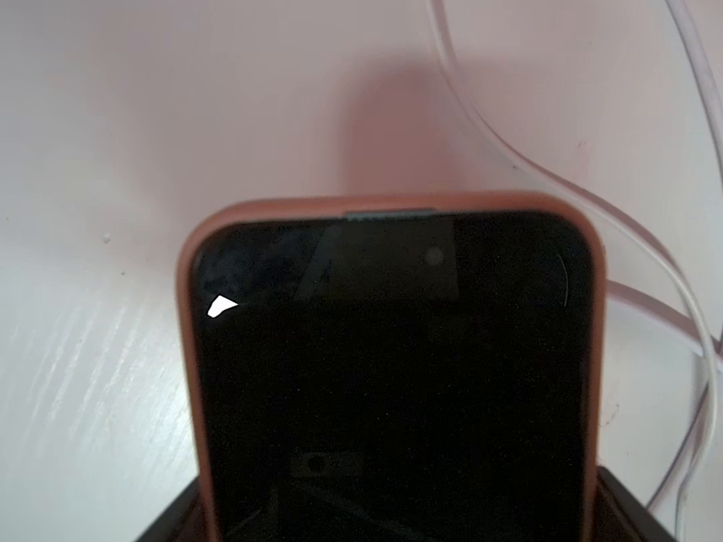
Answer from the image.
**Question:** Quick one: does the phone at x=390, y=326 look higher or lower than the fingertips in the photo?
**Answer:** In the photo, the phone at x=390, y=326 appears higher than the fingertips.

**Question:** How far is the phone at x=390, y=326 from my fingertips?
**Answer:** The phone at x=390, y=326 lies roughly 1.6 inches from the fingertips.

